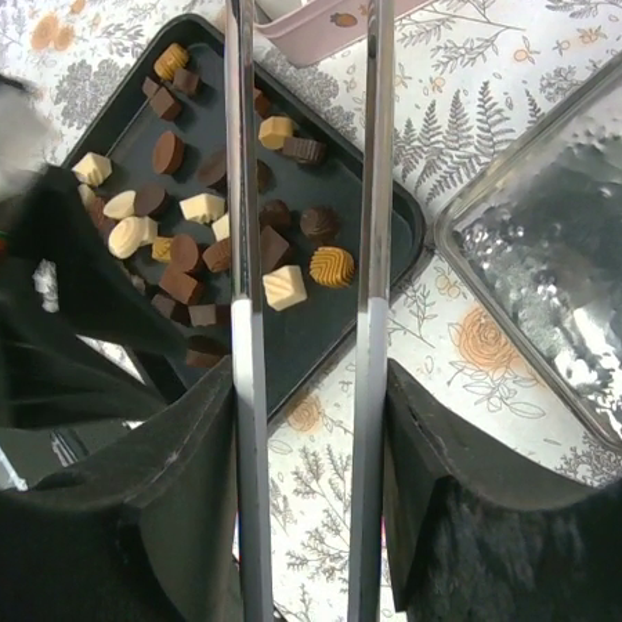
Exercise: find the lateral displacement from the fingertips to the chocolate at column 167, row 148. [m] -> 0.126 m left to line up with the chocolate at column 167, row 148.
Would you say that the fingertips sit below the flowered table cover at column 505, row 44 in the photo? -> Yes.
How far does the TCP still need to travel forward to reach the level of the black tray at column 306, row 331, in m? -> 0.178 m from the fingertips.
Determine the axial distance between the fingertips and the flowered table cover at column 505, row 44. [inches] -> Roughly 12.1 in.
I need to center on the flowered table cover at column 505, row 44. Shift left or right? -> Should be right.
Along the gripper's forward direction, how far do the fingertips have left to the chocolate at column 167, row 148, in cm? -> About 34.7 cm along the axis.
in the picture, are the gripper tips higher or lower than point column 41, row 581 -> The gripper tips are higher in the picture.
